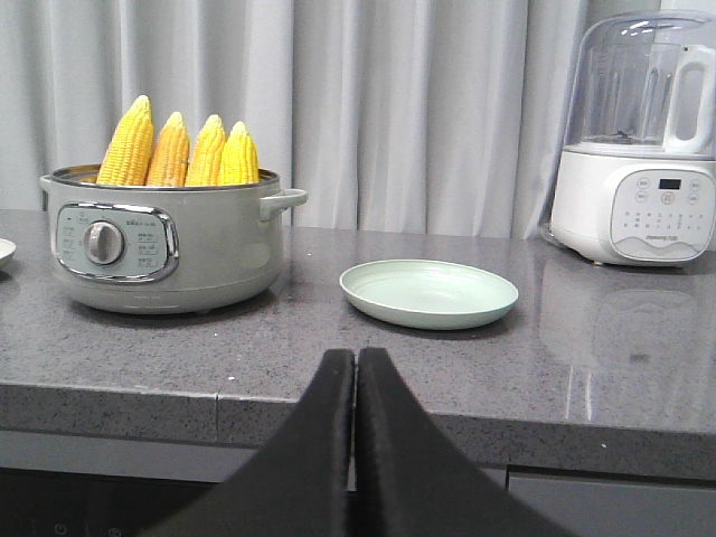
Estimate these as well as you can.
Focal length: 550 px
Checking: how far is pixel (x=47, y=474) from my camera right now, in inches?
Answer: Approximately 18.3 inches.
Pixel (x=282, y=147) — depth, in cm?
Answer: Approximately 100.0 centimetres.
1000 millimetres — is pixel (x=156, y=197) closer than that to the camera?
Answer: Yes.
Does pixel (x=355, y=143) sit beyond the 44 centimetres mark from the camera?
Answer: Yes.
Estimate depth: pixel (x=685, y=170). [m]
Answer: Approximately 0.777 metres.
